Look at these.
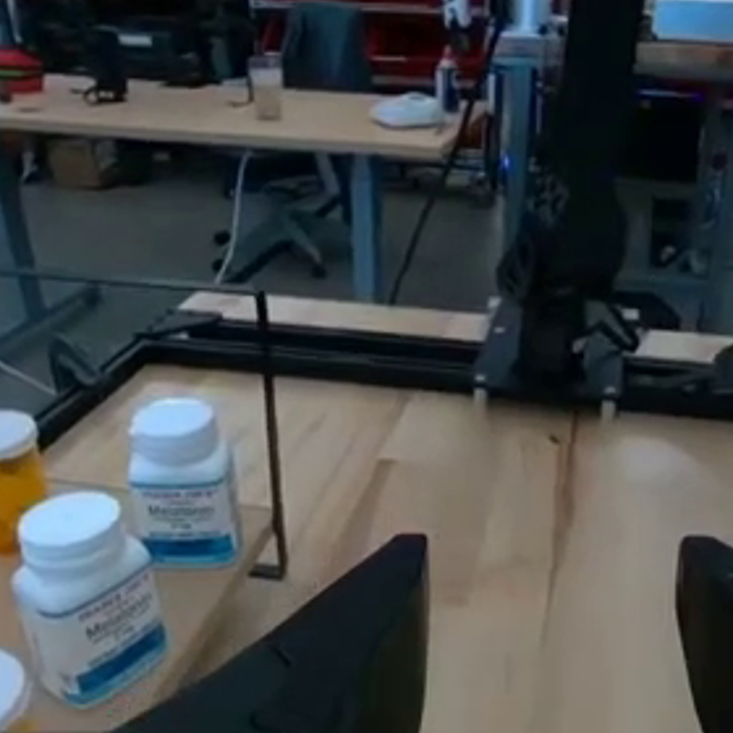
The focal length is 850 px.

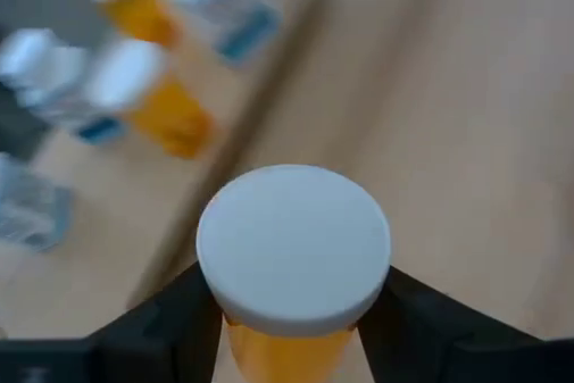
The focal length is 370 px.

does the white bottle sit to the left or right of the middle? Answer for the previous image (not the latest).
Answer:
left
